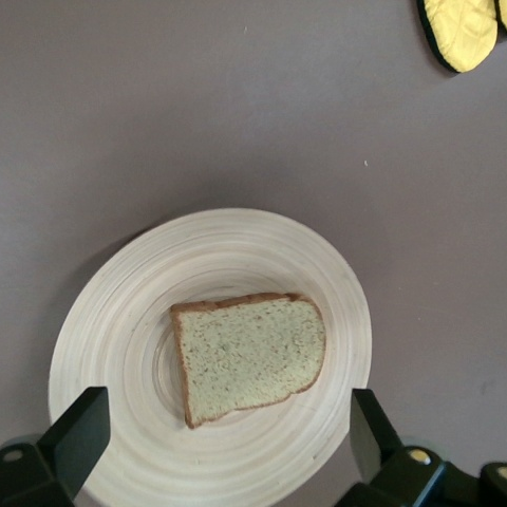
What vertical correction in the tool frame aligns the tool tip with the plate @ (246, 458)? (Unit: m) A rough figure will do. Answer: 0.16 m down.
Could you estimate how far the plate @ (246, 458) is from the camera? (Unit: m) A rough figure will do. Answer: Around 0.41 m.
